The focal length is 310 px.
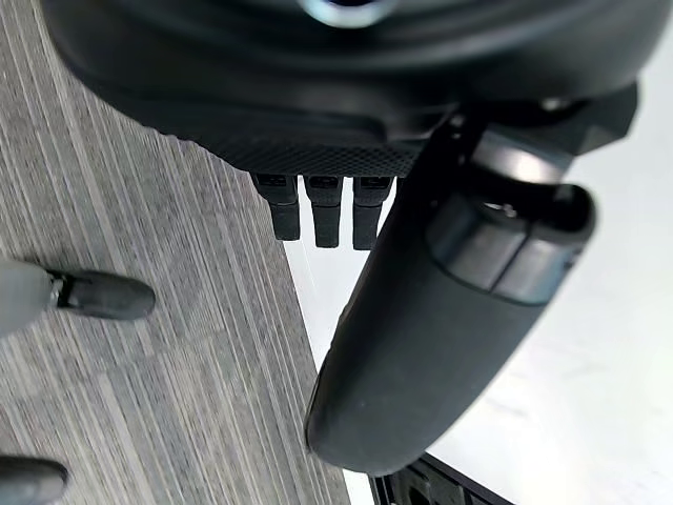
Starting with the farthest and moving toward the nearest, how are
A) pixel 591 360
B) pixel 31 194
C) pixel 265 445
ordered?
pixel 265 445
pixel 31 194
pixel 591 360

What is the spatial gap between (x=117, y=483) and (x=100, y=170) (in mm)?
499

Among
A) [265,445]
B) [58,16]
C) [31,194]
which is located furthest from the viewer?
[265,445]

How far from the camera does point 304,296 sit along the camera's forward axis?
631 mm

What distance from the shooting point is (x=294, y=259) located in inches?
26.08

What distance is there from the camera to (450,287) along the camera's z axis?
4.8cm

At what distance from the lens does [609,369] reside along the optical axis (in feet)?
0.69

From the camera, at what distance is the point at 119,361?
0.51 metres

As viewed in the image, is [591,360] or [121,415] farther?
[121,415]

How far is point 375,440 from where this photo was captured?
67 mm

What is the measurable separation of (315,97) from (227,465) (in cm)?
69.3

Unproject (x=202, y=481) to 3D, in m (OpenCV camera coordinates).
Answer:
(-0.265, 0.374, 0.558)

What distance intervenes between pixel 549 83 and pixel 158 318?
0.61 metres

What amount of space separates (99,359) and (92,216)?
8.88 inches

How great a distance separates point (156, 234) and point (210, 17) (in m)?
0.58

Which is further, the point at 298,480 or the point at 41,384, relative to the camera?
the point at 298,480

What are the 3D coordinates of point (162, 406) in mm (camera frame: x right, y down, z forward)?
(-322, 232, 536)

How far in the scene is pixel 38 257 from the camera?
46.2 centimetres

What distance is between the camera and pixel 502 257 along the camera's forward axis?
0.150 ft

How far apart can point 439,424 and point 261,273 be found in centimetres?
59.2

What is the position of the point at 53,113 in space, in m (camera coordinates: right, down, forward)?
(-0.452, -0.237, 0.468)

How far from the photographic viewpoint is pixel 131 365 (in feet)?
1.70

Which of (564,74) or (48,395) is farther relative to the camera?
(48,395)
